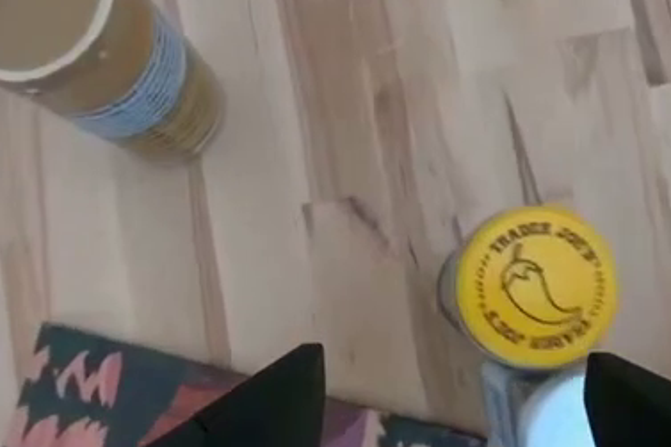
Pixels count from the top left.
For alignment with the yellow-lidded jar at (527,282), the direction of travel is right.
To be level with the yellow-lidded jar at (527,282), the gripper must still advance 0.062 m.
